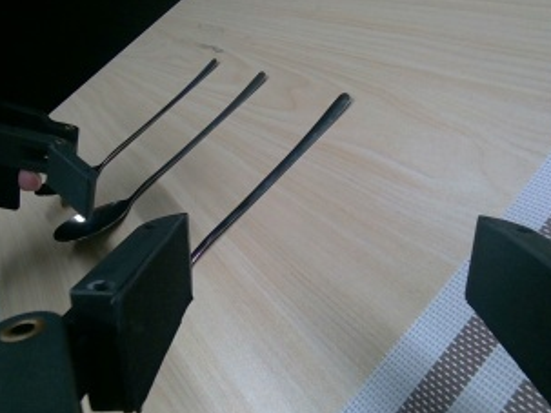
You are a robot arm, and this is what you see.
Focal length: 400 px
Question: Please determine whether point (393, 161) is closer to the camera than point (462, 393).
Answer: No

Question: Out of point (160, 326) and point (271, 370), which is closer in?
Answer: point (160, 326)

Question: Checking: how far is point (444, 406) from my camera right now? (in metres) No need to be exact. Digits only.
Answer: 0.12

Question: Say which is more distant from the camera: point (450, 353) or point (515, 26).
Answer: point (515, 26)

